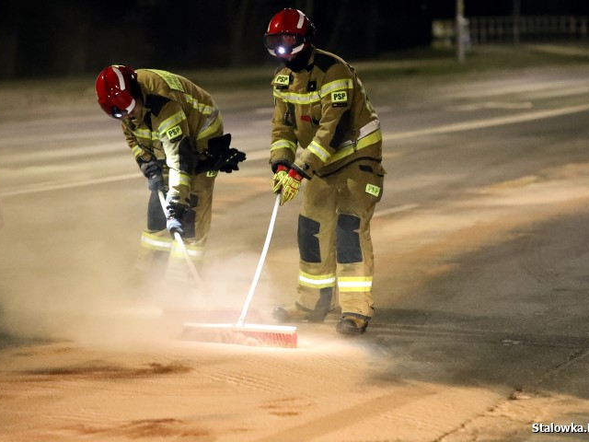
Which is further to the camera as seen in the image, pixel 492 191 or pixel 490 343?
pixel 492 191

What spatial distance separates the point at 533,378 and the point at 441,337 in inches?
71.8

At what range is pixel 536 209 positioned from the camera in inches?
949

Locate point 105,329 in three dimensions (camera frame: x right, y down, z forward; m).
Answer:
(-1.12, 0.64, 14.85)

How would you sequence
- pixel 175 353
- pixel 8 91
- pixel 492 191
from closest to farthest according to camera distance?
1. pixel 175 353
2. pixel 492 191
3. pixel 8 91

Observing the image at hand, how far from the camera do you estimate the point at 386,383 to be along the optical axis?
40.4ft

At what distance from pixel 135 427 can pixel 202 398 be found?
0.95 m

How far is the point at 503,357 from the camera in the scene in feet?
43.9

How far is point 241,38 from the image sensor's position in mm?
72375

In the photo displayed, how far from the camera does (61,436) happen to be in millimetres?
10568

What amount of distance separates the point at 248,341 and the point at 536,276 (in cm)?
453

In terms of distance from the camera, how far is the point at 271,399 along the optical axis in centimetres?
1168

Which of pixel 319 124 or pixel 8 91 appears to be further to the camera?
pixel 8 91

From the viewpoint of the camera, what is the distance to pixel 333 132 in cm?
1412

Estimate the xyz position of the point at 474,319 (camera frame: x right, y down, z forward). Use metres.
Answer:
(1.10, 0.60, 15.26)

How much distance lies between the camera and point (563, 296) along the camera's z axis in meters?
16.6

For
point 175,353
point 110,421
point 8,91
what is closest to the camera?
point 110,421

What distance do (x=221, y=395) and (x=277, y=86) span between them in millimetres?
3276

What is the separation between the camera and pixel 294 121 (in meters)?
14.9

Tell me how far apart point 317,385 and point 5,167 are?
18851 mm

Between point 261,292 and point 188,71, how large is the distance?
49680mm

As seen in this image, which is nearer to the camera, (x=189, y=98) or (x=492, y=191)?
(x=189, y=98)

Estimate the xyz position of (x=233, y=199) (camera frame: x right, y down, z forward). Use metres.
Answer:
(-0.63, -0.22, 25.63)
